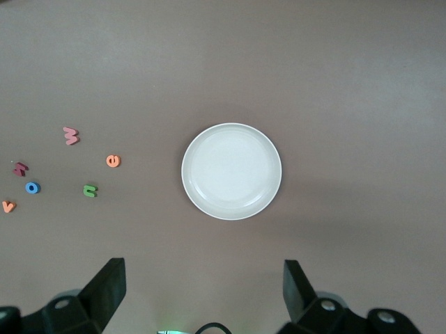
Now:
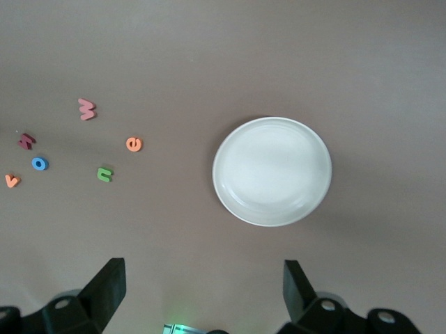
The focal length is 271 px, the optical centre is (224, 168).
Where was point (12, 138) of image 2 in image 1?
[7, 168]
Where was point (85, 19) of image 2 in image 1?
[65, 63]
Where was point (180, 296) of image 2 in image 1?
[169, 300]
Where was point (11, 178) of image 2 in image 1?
[7, 204]
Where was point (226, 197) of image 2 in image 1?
[196, 198]
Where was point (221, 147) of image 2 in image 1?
[186, 154]
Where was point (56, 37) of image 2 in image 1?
[42, 79]
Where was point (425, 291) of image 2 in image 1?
[389, 266]
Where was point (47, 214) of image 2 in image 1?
[40, 234]
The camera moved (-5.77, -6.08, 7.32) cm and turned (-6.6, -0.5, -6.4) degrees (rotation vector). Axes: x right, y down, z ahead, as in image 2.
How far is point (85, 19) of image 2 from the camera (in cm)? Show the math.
In image 1: (65, 63)
Lens distortion: small
Corrected for the turn = (65, 63) rotated by (6.6, 0.5, 6.4) degrees = (74, 8)
Shift in x = 74 - 85 = -11 px
Pixels from centre = 74 - 224 = -150 px
Depth = (focal length × move right - pixels from centre × move ahead) / shift = (271 × (-5.77) - (-150) × 7.32) / (-11) = (-1563.67 - (-1098)) / (-11) = -465.67 / (-11) = 42.3 cm
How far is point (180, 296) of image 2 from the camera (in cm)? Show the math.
In image 1: (169, 300)
Lens distortion: small
Corrected for the turn = (169, 300) rotated by (6.6, 0.5, 6.4) degrees = (162, 257)
Shift in y = 257 - 296 = -39 px
Pixels from centre = 257 - 168 = 89 px
Depth = (focal length × move down - pixels from centre × move ahead) / shift = (271 × (-6.08) - 89 × 7.32) / (-39) = (-1647.68 - 651.48) / (-39) = -2299.16 / (-39) = 59.0 cm
